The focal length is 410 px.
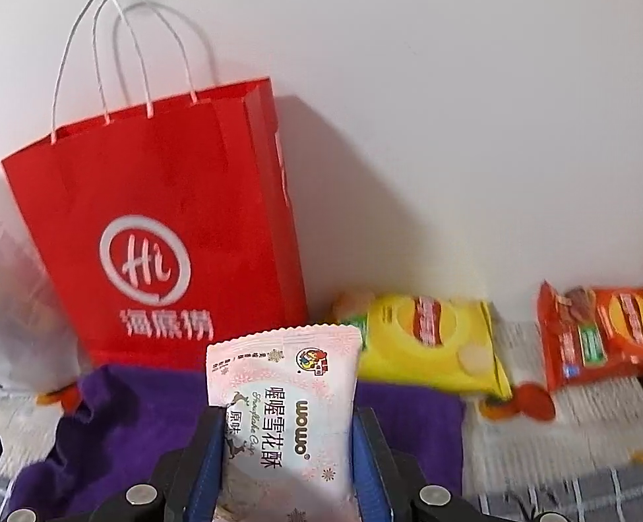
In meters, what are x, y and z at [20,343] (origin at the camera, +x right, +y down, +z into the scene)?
(-0.316, 0.077, 0.336)

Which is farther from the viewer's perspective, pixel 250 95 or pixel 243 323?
pixel 243 323

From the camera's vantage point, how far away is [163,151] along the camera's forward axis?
0.256m

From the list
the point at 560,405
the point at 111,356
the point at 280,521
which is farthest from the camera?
the point at 111,356

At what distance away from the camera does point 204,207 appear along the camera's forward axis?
0.277 m

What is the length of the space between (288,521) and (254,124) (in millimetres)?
227

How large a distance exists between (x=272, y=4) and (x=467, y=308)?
0.343 m

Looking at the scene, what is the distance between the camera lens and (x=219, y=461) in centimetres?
9.5

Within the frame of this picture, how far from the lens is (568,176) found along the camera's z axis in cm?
36.0

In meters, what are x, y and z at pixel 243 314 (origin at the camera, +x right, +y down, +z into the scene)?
(-0.064, 0.043, 0.325)

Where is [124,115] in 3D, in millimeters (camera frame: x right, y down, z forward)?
(-181, -144, 334)

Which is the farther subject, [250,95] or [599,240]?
[599,240]

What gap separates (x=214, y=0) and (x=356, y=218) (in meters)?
0.247

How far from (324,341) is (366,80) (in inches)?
10.94

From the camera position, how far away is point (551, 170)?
35.9cm

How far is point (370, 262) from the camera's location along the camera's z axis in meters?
0.425

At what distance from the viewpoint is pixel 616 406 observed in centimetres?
32.2

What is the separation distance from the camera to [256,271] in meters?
0.303

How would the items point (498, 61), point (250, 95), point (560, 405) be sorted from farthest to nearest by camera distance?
1. point (560, 405)
2. point (498, 61)
3. point (250, 95)

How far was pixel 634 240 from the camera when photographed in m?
0.386

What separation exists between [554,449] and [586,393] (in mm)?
91

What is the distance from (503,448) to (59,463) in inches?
15.38
